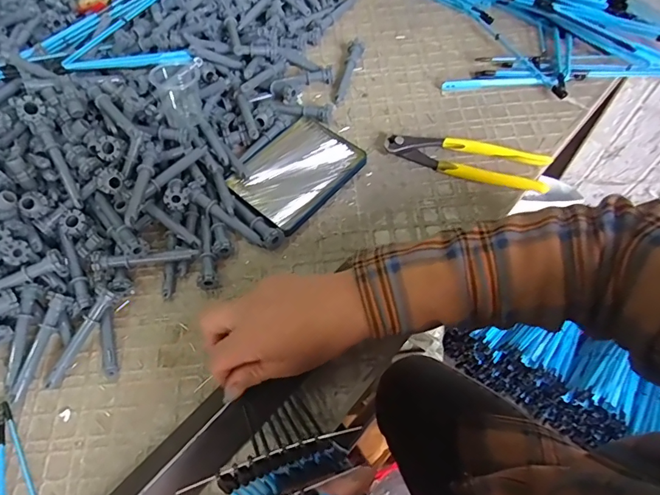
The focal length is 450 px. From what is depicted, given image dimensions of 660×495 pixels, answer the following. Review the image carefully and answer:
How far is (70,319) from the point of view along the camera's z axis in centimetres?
39.9

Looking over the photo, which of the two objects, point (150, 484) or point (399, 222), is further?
point (399, 222)

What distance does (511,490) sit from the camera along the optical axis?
1.437 ft

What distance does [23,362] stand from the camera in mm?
380

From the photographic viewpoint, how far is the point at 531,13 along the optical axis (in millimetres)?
546

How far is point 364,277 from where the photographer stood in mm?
316

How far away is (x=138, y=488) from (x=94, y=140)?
316 millimetres

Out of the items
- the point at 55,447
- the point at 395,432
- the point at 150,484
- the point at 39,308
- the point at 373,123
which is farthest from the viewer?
the point at 395,432

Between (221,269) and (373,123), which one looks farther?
(373,123)

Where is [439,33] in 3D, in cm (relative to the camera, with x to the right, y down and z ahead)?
(13.9, -27.3, 57.4)

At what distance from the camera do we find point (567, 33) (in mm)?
532

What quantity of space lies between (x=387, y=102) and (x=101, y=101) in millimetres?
307

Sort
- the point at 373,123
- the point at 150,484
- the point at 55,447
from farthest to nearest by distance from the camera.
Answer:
the point at 373,123, the point at 55,447, the point at 150,484

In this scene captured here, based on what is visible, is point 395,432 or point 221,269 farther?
point 395,432

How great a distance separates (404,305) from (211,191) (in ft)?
0.822

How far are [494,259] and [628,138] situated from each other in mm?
646

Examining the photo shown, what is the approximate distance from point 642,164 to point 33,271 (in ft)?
2.994

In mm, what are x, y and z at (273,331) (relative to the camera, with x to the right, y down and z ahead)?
(-41, 60, 317)

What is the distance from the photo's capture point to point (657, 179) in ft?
2.597

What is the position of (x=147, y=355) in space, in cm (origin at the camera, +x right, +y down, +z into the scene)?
(-16.1, 9.5, 38.6)

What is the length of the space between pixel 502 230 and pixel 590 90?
1.000 feet

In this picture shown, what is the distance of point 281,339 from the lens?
315 mm

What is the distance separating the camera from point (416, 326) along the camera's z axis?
31.6 centimetres
